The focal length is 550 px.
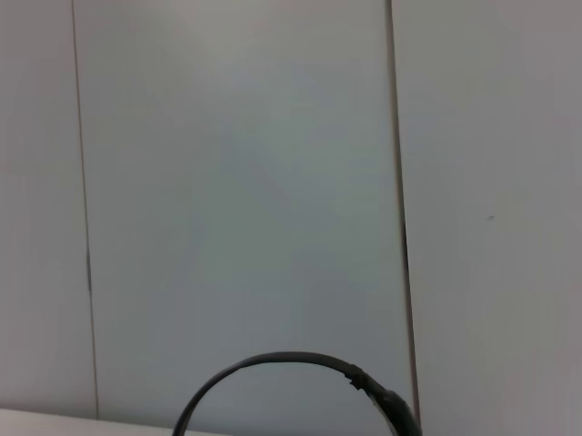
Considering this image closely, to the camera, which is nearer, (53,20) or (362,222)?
(362,222)

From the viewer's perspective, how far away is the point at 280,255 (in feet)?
1.839

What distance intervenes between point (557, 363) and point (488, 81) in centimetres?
24.4

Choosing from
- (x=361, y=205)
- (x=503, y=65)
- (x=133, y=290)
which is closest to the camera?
(x=503, y=65)

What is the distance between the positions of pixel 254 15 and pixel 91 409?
0.495 metres

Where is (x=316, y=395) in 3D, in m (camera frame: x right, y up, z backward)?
(0.019, -0.177, -0.554)

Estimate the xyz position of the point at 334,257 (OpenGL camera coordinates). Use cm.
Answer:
(3.6, -3.8, -53.7)

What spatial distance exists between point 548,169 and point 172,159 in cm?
37.6

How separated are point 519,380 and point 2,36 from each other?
2.301ft

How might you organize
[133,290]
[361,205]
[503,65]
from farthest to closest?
[133,290], [361,205], [503,65]

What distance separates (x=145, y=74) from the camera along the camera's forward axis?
61.5 centimetres

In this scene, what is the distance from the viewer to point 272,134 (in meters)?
0.556

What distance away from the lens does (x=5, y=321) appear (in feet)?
2.347

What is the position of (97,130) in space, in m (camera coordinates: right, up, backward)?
(-0.232, 0.104, -0.645)

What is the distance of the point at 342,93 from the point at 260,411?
1.105 feet

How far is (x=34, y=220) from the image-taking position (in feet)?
2.264

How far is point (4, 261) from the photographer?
2.334ft

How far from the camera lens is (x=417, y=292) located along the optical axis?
0.506 m

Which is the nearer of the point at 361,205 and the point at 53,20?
the point at 361,205

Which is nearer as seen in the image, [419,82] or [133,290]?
[419,82]

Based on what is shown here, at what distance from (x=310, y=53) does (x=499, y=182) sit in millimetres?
215

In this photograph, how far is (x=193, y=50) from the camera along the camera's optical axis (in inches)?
23.15

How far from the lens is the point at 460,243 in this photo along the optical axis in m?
0.487
